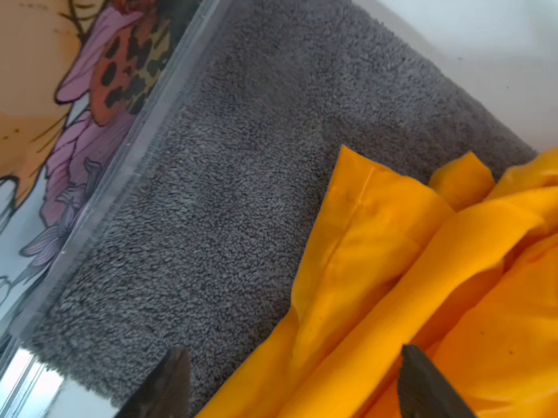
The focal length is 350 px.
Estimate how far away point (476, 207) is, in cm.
13.5
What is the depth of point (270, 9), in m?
0.16
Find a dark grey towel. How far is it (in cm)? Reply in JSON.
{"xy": [242, 166], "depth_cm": 16.3}
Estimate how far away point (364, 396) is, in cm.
12.5
